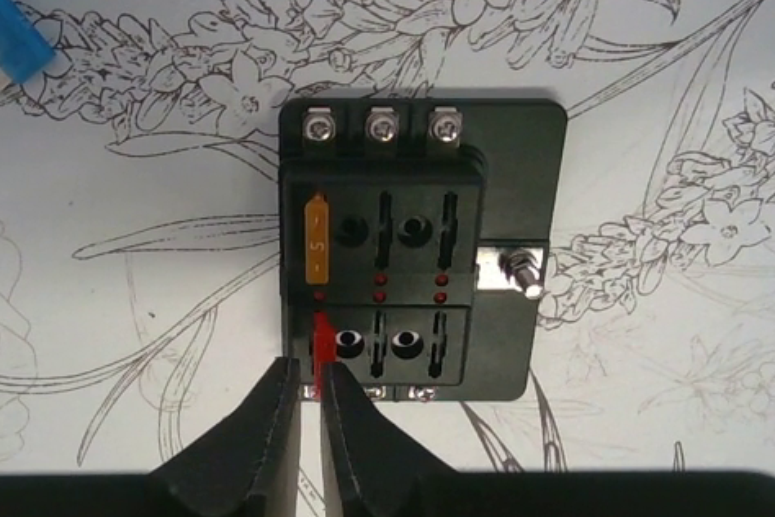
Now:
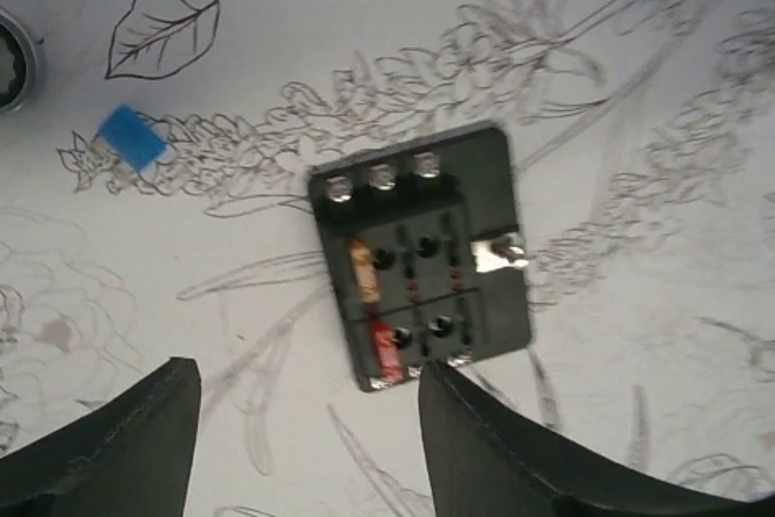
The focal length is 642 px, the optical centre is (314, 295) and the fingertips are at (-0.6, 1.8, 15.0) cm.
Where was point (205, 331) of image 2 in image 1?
[107, 302]
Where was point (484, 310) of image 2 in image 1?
[469, 338]
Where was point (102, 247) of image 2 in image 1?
out of view
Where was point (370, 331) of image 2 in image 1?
[312, 326]
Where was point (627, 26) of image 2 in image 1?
out of view
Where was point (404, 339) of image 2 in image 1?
[354, 347]
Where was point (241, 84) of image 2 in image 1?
out of view
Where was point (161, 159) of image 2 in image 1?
[49, 70]
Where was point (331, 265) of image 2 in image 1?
[282, 231]
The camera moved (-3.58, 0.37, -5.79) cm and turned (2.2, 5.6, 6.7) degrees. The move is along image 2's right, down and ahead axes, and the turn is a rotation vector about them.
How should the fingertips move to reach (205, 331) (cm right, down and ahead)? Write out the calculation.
In image 1: (107, 302)
Lens distortion: small
Without the rotation = (107, 302) rotated by (-2.2, -5.6, -6.7) degrees = (39, 356)
Disparity in x = 39 - 205 = -166 px
Pixels from centre = 39 - 314 = -275 px
Depth = (focal length × move right - pixels from centre × move ahead) / disparity = (642 × (-3.58) - (-275) × (-5.79)) / (-166) = (-2298.36 - 1592.25) / (-166) = -3890.61 / (-166) = 23.4 cm
Right of the camera = (x - centre x) × depth / focal length = (205 - 314) × 23.4 / 642 = -4.0 cm
Down from the camera = (y - centre y) × depth / focal length = (331 - 295) × 23.4 / 642 = 1.3 cm
Offset = (right, down, depth) - fingertips = (-4.0, 1.3, 23.4) - (-0.6, 1.8, 15.0) = (-3.4, -0.5, 8.4) cm
Between the fingers? no
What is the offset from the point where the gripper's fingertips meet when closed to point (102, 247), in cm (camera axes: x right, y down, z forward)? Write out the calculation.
In image 1: out of view, so can't triangulate
Depth by eye ≈ 21.7 cm
Right of the camera = (x - centre x) × depth / focal length = (102 - 314) × 21.7 / 642 = -7.2 cm
Down from the camera = (y - centre y) × depth / focal length = (247 - 295) × 21.7 / 642 = -1.6 cm
Offset = (right, down, depth) - fingertips = (-7.2, -1.6, 21.7) - (-0.6, 1.8, 15.0) = (-6.6, -3.4, 6.7) cm
Between the fingers? no
